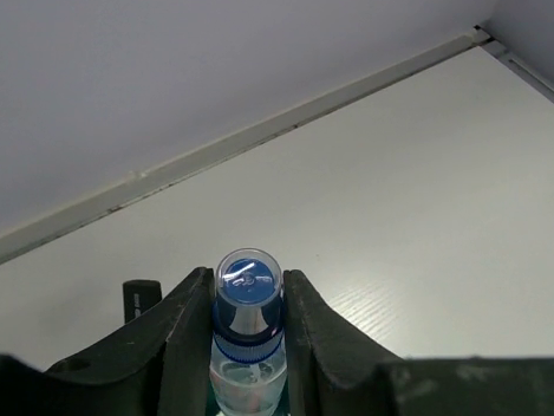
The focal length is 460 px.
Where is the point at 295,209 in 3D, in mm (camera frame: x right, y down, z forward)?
(19, 2, 472)

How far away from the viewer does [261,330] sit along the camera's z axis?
0.133 meters

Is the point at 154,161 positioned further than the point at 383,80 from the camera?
No

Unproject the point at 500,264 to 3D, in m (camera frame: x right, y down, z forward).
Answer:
(0.218, 0.055, 0.452)

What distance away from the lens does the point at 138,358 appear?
76mm

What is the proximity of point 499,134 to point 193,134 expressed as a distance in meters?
0.357

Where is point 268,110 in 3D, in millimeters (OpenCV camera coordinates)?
(-10, -116, 559)

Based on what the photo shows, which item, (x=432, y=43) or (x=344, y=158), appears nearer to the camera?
(x=344, y=158)

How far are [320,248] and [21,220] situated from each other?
0.976 feet

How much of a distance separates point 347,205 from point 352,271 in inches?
2.99

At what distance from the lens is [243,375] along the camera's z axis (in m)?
0.148

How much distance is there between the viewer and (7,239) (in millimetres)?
443

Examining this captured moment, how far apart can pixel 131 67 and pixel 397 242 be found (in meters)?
0.297

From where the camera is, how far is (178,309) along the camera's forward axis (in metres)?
0.104

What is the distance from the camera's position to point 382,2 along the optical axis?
53.8 cm

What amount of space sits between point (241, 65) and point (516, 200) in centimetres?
32.5

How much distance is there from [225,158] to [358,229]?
164 mm

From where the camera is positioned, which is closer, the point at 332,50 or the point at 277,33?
the point at 277,33

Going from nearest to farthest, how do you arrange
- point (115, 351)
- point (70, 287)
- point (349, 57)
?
point (115, 351) < point (70, 287) < point (349, 57)

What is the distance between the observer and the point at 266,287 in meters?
0.131

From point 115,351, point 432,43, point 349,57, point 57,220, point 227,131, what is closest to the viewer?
point 115,351

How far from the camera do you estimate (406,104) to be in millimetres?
570

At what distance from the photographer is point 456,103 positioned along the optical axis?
0.577 metres
